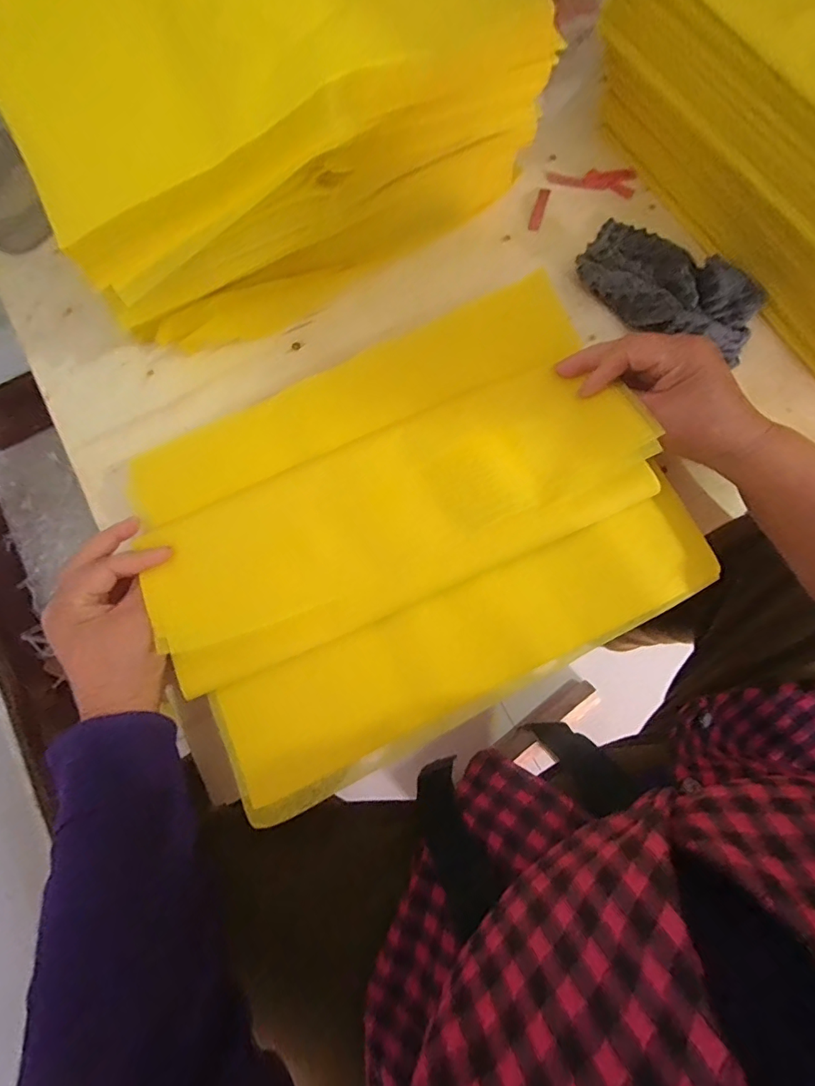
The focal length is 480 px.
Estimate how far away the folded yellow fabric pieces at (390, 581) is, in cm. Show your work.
Edge pixels: (159, 650), (656, 423)
Real size: about 38.5 cm
Size in the image = sqrt((656 - 159)^2 + (650 - 423)^2) = 546 px
Depth = focal length * real size / size in the image = 480 * 38.5 / 546 = 33.8 cm
